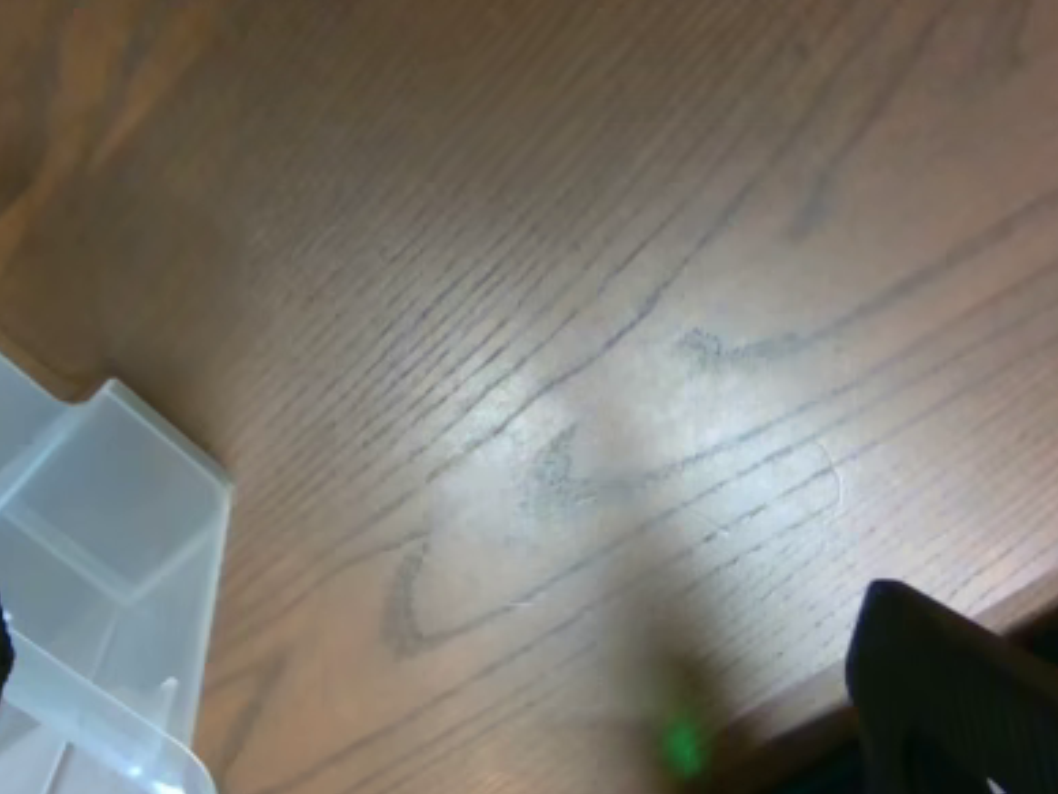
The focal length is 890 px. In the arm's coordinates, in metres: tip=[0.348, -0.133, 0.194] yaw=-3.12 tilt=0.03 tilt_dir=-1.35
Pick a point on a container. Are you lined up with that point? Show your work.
Container: at (14, 478)
Where the gripper would land: (422, 180)
Offset right in the image ≈ -0.155 m
Offset up in the image ≈ -0.118 m
Image right, in the arm's axes = (cos(yaw), sin(yaw)) = (cos(-3.12), sin(-3.12)) = (-1.000, -0.022)
Image up, in the arm's axes = (-sin(yaw), cos(yaw)) = (0.022, -1.000)
Move = offset right * image right + offset up * image up = -0.155 * (-1.000, -0.022) + (-0.118) * (0.022, -1.000) = (0.152, 0.121) m
Goal = tip + move = (0.348, -0.133) + (0.152, 0.121) = (0.500, -0.012) m
Length of the move = sqrt(0.152^2 + 0.121^2) = 0.194 m
Lined up (within 0.02 m)? 0.194 >= 0.02, so no
